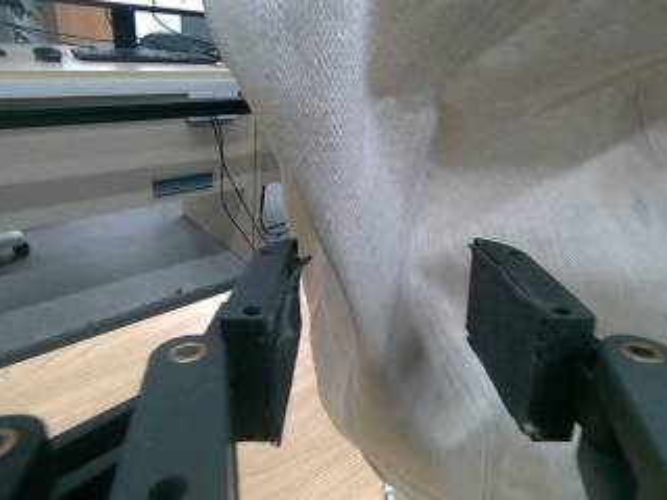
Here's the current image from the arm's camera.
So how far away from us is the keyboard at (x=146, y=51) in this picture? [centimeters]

Roughly 158.8 cm.

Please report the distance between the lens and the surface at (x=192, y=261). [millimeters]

Roughly 1795 mm.

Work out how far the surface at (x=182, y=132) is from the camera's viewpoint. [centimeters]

Roughly 144.2 cm.

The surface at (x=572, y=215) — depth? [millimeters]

Roughly 160 mm.

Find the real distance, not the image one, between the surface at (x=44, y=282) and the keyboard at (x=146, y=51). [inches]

Roughly 34.8 in.

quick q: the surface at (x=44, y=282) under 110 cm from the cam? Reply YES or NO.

NO.

